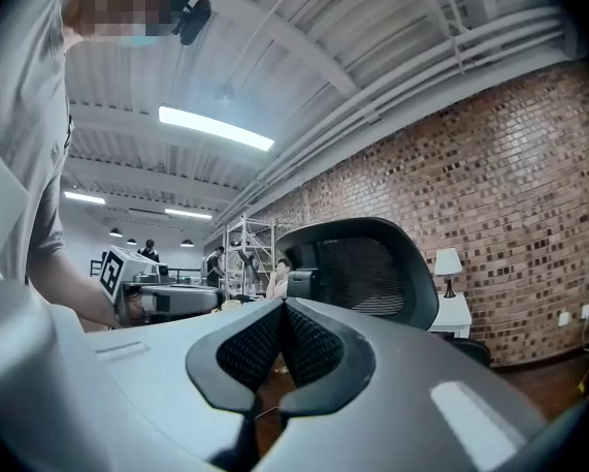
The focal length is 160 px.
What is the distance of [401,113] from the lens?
1251mm

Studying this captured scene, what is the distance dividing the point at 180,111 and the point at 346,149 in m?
1.940

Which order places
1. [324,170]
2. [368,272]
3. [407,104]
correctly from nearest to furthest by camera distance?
[368,272]
[407,104]
[324,170]

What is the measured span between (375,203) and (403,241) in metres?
1.581

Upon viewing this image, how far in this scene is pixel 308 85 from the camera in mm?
1330

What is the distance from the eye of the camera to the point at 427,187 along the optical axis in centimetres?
115.7

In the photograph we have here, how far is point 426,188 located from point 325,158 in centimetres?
141.4

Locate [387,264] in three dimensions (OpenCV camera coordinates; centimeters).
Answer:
(14.5, 4.6, 22.5)

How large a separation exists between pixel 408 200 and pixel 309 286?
1.556 meters

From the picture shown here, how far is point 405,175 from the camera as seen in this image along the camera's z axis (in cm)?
131.0

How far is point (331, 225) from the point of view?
0.238 meters

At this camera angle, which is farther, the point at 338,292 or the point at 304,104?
the point at 304,104

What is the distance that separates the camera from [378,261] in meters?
0.230

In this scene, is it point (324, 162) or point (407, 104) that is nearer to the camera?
point (407, 104)

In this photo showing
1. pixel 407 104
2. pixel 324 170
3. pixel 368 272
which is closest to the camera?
pixel 368 272

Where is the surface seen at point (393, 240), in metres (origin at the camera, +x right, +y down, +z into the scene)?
(0.141, 0.007, 0.205)

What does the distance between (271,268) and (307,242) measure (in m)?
2.587

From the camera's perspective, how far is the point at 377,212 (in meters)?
1.552

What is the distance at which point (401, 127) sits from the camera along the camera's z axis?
1.284 meters

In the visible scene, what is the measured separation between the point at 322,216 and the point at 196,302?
209.0 centimetres

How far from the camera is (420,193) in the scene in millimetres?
1213

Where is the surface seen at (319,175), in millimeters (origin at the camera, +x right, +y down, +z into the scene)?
(381, -912, 2234)
